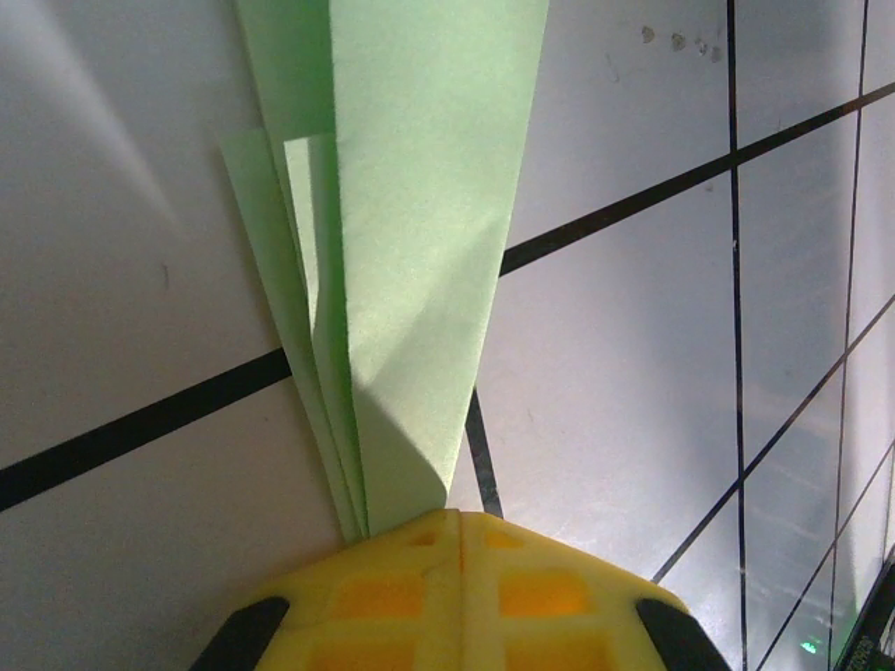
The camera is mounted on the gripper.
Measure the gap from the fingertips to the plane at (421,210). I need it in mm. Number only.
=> 55
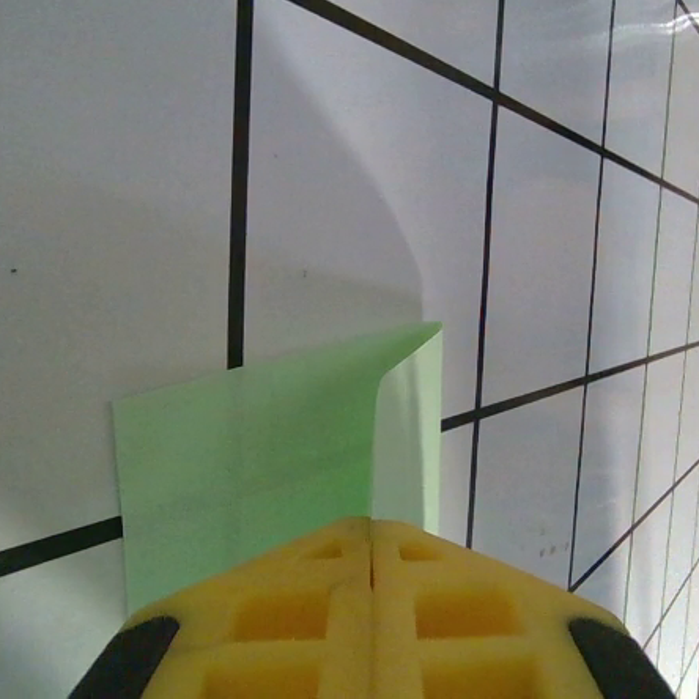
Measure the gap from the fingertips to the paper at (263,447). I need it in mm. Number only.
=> 42
